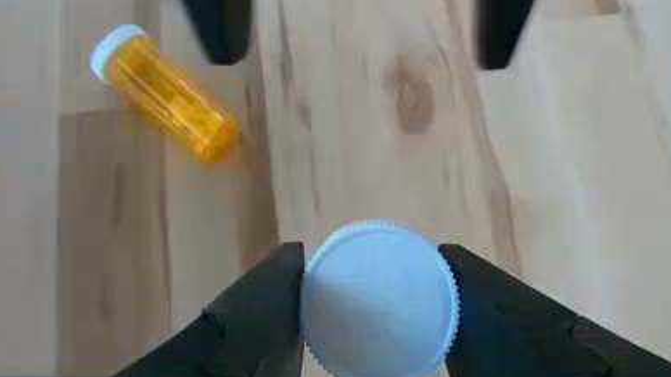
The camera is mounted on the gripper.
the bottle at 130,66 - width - 23mm.
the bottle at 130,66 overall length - 65mm.
